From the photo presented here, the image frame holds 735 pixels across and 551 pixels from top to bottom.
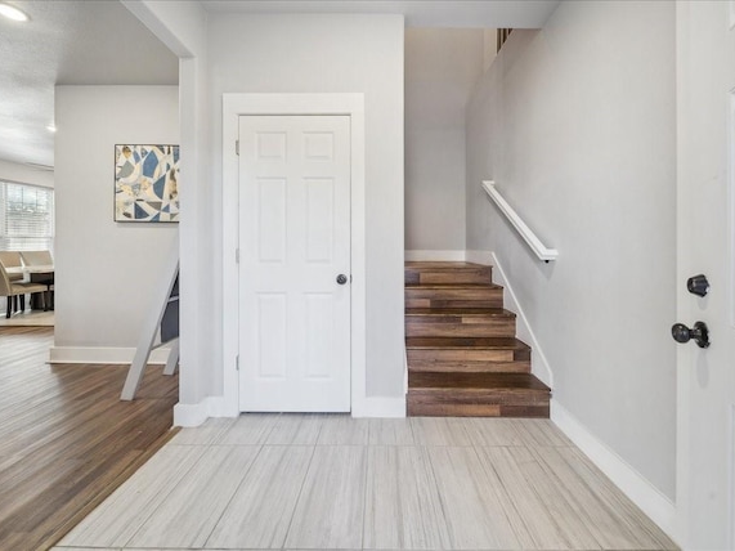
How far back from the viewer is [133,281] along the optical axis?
371cm

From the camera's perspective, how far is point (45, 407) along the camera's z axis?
105 inches

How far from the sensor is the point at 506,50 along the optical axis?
130 inches

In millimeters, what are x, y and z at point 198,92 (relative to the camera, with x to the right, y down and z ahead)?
(-1052, -1143, 2380)

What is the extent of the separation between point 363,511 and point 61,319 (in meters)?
3.69

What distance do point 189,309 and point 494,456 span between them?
1.96 m

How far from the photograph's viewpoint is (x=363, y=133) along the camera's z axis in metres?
2.46

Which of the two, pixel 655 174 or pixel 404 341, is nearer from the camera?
pixel 655 174

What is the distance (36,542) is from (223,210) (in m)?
1.81

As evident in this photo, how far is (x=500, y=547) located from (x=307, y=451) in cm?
106

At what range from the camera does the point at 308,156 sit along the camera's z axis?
2.49m

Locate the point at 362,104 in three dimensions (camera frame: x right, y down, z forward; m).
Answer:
(-0.03, -1.09, 2.46)

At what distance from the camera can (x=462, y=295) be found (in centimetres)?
331

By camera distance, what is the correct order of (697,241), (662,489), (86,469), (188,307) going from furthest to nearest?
1. (188,307)
2. (86,469)
3. (662,489)
4. (697,241)

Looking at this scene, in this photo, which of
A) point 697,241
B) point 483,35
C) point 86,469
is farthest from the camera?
point 483,35

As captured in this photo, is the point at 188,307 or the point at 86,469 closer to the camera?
the point at 86,469

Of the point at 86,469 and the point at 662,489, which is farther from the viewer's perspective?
the point at 86,469

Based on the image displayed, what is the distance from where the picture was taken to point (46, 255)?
23.4ft

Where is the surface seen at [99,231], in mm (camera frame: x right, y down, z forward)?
(-2618, -434, 3720)

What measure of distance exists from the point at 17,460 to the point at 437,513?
215 cm

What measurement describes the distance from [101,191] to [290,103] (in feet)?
8.07

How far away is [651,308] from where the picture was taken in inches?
62.4

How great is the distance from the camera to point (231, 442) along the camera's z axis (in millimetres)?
2184
